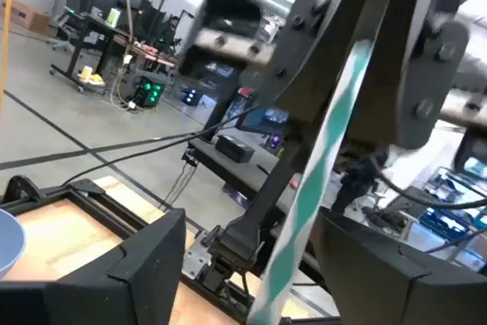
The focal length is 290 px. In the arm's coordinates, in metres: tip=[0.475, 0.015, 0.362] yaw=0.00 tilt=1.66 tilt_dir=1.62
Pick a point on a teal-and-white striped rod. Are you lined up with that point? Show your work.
Teal-and-white striped rod: at (316, 171)
Spot straight below the gripper: (245, 216)
Offset right in the image ≈ 0.006 m
Offset up in the image ≈ -0.016 m (as if seen from straight overhead; perspective puts the point's pixel above the landing spot)
Image right, in the arm's axes = (cos(yaw), sin(yaw)) = (cos(0.00), sin(0.00)) = (1.000, 0.000)
Image up, in the arm's axes = (-sin(yaw), cos(yaw)) = (0.000, 1.000)
Move = offset right * image right + offset up * image up = 0.006 * (1.000, 0.000) + (-0.016) * (0.000, 1.000) = (0.006, -0.016) m
Target = tip + move = (0.475, 0.015) + (0.006, -0.016) = (0.481, -0.001) m
Length of the move = sqrt(0.006^2 + (-0.016)^2) = 0.017 m
Lined up (within 0.02 m)? 0.017 < 0.02, so yes
